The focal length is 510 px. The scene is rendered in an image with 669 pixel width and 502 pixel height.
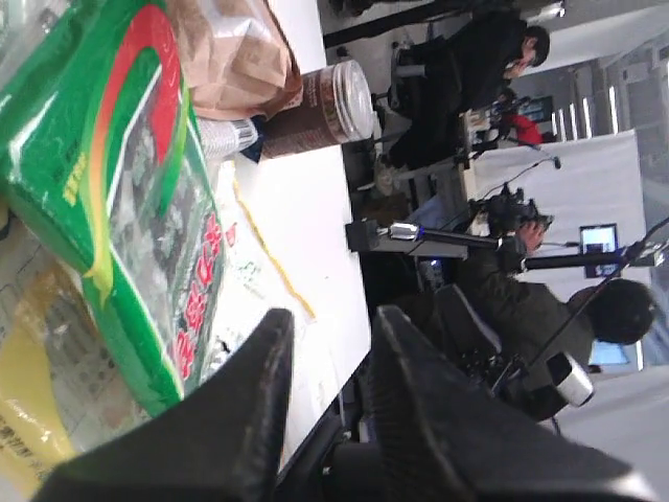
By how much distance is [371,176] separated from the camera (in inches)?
148.98

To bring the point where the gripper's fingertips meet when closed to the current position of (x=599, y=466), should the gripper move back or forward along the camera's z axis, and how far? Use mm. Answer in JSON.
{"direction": "back", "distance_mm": 62}

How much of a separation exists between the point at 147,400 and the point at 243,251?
208mm

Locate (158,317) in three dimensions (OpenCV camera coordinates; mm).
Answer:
(-82, 42, 243)

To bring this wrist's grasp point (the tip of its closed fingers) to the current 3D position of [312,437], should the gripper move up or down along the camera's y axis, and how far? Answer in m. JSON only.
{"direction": "down", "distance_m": 0.200}

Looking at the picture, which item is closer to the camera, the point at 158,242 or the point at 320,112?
the point at 158,242

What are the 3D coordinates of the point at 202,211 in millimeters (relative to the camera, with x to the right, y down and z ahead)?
(-83, -10, 326)

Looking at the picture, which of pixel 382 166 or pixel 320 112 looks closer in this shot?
pixel 320 112

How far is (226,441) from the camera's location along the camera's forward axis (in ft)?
0.203

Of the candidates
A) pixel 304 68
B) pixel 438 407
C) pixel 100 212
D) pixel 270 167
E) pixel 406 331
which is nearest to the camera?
pixel 438 407

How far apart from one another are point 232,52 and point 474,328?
330 mm

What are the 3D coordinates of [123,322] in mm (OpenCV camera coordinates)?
(-84, 38, 208)

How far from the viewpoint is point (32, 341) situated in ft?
0.787

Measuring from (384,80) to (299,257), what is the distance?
3100mm

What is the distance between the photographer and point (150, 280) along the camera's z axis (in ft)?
0.807

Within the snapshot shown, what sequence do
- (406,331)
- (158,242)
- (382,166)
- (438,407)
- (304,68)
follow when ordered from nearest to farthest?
(438,407), (406,331), (158,242), (304,68), (382,166)

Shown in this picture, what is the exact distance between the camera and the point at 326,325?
664 millimetres

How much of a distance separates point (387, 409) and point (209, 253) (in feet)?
0.801

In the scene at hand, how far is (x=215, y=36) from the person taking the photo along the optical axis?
0.377m

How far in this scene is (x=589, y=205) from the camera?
3.269 m

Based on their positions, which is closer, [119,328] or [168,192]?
[119,328]

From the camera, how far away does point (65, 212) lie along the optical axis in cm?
16.6

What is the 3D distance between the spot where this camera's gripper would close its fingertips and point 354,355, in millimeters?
648

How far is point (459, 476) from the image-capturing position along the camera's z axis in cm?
5.8

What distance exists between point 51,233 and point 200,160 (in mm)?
169

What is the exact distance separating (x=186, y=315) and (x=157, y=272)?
4.2 centimetres

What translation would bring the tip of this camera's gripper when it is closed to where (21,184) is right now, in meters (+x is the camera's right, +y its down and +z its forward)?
(-0.092, -0.044, 0.031)
